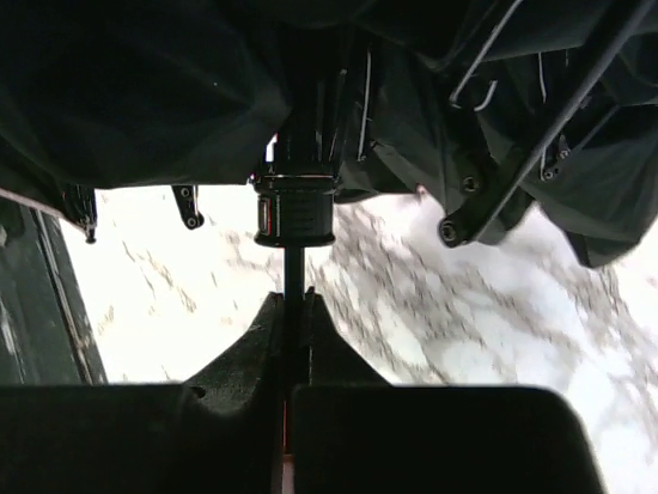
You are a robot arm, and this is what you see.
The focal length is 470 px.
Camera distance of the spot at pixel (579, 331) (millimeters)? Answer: 430
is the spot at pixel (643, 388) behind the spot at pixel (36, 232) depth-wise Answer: no
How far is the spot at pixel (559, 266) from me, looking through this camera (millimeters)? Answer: 450
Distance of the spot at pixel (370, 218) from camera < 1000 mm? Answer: yes
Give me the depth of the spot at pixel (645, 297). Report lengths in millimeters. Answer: 430
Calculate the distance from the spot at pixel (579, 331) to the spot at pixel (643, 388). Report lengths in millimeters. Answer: 66
